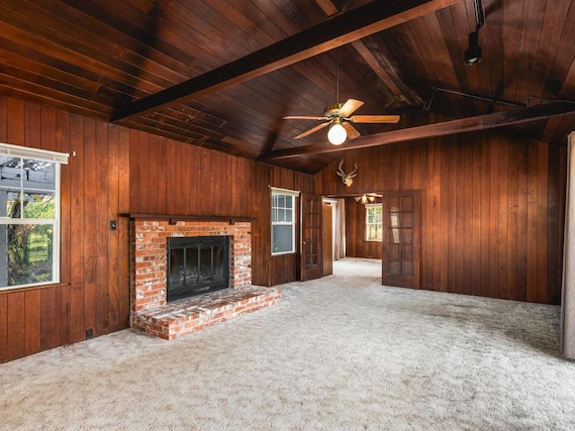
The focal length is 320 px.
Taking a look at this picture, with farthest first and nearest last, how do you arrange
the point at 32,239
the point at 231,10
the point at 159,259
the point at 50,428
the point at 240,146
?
the point at 240,146 → the point at 159,259 → the point at 32,239 → the point at 231,10 → the point at 50,428

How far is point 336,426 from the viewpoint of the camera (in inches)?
83.8

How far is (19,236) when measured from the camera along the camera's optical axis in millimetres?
3280

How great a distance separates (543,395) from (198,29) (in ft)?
13.9

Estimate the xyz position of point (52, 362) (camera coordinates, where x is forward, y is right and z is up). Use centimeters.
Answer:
(306, -230, -144)

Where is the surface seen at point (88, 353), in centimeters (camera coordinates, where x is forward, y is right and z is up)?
(327, -208, -144)

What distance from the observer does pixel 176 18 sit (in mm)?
2689

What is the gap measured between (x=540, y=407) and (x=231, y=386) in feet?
7.70

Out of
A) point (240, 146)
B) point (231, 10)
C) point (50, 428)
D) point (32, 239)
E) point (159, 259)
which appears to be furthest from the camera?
point (240, 146)

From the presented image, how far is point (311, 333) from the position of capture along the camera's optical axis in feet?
12.7

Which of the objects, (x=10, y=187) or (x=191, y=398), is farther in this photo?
(x=10, y=187)

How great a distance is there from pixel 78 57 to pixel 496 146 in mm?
6601

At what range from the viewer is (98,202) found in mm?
3830

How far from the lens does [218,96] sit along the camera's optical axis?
4111 millimetres

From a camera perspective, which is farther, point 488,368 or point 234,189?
point 234,189

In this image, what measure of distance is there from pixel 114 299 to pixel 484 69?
17.4ft

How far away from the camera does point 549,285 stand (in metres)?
5.57

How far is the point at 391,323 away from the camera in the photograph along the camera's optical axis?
434cm

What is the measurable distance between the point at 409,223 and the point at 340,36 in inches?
211

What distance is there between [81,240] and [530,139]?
23.7ft

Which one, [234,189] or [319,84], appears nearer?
[319,84]

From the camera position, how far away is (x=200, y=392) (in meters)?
2.52

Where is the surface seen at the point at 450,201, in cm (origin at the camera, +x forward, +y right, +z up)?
(646, 326, 28)
